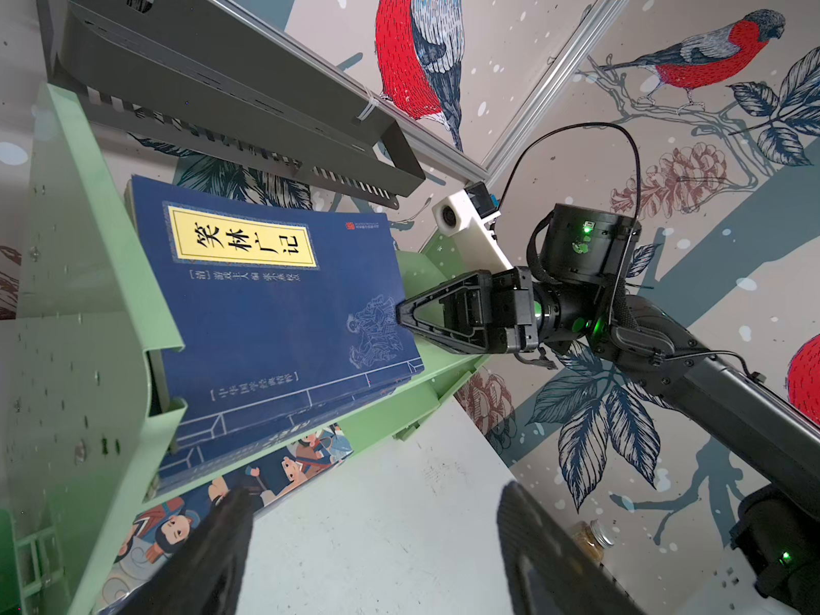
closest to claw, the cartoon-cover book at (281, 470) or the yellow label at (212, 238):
The yellow label
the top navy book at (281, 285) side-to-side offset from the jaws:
Left: 2.2 inches
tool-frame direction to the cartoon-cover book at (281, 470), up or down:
Down
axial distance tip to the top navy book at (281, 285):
5.4 inches
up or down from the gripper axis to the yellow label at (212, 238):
Up
